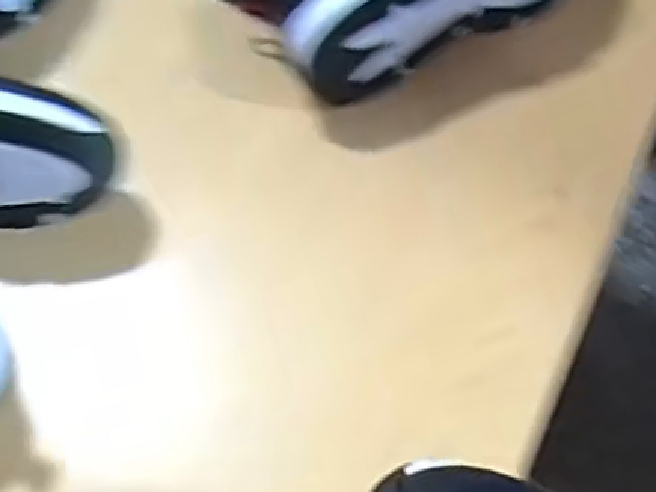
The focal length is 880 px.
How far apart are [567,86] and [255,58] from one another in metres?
0.174

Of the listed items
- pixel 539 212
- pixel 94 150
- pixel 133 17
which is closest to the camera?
pixel 94 150

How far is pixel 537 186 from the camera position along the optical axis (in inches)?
18.13

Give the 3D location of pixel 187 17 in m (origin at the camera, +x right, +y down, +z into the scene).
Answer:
(-0.081, -0.133, 0.507)

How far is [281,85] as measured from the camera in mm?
497

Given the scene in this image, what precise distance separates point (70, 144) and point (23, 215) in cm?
5.6

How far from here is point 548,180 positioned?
46.0 cm

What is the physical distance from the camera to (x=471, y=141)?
18.46 inches

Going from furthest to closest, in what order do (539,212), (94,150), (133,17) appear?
(133,17), (539,212), (94,150)

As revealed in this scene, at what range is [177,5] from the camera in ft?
1.674

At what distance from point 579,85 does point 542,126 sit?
0.031m

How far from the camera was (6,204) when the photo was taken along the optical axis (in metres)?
0.423

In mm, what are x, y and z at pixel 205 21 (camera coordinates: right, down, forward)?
(-71, -130, 507)

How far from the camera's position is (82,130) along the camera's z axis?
1.303 ft

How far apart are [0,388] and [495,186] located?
0.262 m

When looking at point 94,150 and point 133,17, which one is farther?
point 133,17

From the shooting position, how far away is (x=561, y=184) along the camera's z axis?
460 mm

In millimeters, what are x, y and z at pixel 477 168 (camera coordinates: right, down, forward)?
(79, -41, 466)

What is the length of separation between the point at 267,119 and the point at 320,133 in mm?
31

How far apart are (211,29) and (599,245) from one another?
24.7 centimetres

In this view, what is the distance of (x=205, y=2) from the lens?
511mm

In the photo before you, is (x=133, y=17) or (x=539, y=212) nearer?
(x=539, y=212)
